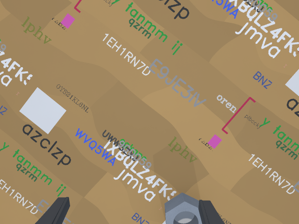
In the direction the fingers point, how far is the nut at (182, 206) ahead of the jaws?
2.3 inches
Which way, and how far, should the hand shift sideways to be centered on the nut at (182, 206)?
1.3 inches right
